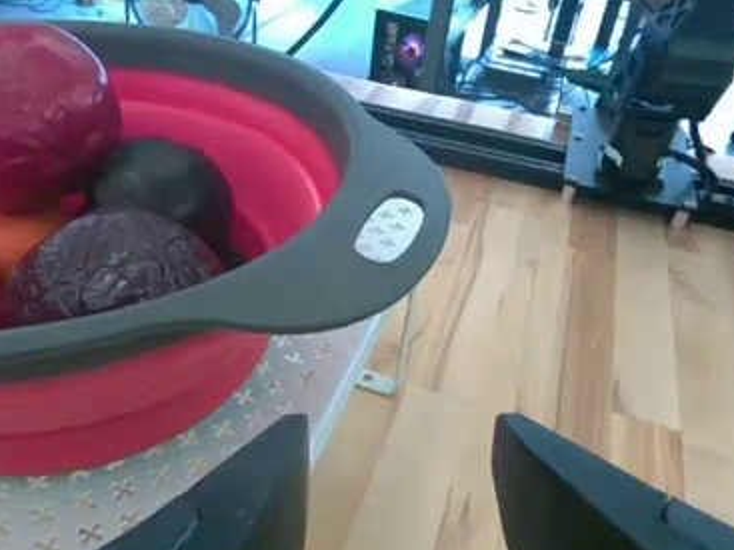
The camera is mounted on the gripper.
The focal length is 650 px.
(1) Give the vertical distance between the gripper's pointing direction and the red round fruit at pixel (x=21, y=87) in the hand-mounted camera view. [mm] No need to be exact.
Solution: up: 58
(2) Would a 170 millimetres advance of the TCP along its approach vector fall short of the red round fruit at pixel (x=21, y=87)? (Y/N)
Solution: N
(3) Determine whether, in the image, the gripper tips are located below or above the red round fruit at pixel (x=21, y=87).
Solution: below
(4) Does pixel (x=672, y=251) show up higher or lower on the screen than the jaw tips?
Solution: higher
